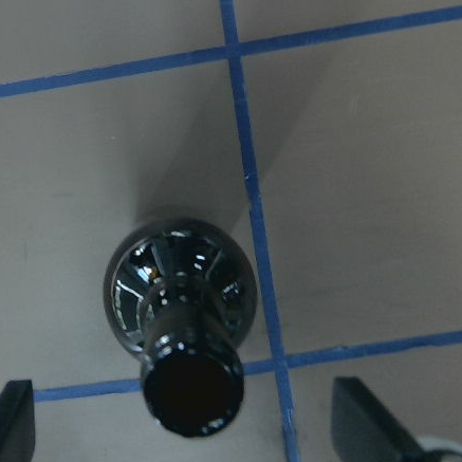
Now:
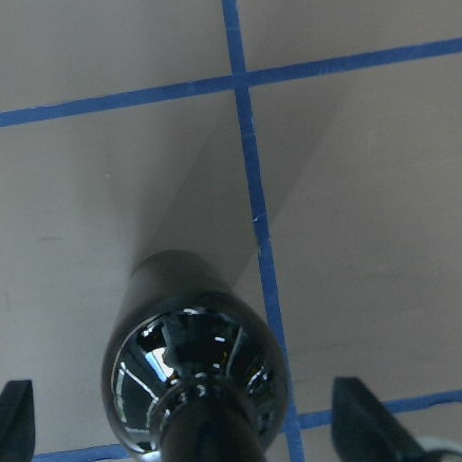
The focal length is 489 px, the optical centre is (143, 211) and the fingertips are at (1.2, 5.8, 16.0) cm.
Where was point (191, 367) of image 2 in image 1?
[173, 267]
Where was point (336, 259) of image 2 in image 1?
[320, 214]
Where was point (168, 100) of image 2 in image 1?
[168, 69]
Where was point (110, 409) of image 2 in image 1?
[113, 324]
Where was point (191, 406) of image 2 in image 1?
[173, 306]
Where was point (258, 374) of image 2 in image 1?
[231, 287]
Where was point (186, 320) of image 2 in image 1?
[172, 242]
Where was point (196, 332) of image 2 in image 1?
[179, 251]
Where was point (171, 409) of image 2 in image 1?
[154, 304]
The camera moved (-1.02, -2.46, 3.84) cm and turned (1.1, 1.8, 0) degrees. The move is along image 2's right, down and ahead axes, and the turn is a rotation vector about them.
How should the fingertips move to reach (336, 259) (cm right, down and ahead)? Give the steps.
In image 1: (320, 214)
Lens distortion: small
With the camera's turn undone = (320, 214) rotated by (-1.1, -1.8, 0) degrees = (303, 223)
Parallax in y = 223 − 259 = -36 px
Pixels from centre = 223 − 211 = 12 px
Depth = (focal length × move down − pixels from centre × move ahead) ÷ parallax = (489 × (-2.46) − 12 × 3.84) ÷ (-36) = (-1202.94 − 46.08) ÷ (-36) = -1249.02 ÷ (-36) = 34.7 cm
Right of the camera = (x − centre x) × depth ÷ focal length = (336 − 143) × 34.7 ÷ 489 = 13.7 cm
Down from the camera = (y − centre y) × depth ÷ focal length = (259 − 211) × 34.7 ÷ 489 = 3.4 cm
Offset = (right, down, depth) − fingertips = (13.7, 3.4, 34.7) − (1.2, 5.8, 16.0) = (12.5, -2.4, 18.7) cm
Between the fingers? no
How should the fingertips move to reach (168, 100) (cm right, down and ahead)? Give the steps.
In image 1: (168, 69)
Lens distortion: small
With the camera's turn undone = (168, 69) rotated by (-1.1, -1.8, 0) degrees = (153, 79)
Parallax in y = 79 − 100 = -21 px
Pixels from centre = 79 − 211 = -132 px
Depth = (focal length × move down − pixels from centre × move ahead) ÷ parallax = (489 × (-2.46) − (-132) × 3.84) ÷ (-21) = (-1202.94 − (-506.88)) ÷ (-21) = -696.06 ÷ (-21) = 33.1 cm
Right of the camera = (x − centre x) × depth ÷ focal length = (168 − 143) × 33.1 ÷ 489 = 1.7 cm
Down from the camera = (y − centre y) × depth ÷ focal length = (100 − 211) × 33.1 ÷ 489 = -7.5 cm
Offset = (right, down, depth) − fingertips = (1.7, -7.5, 33.1) − (1.2, 5.8, 16.0) = (0.5, -13.3, 17.1) cm
Between the fingers? no
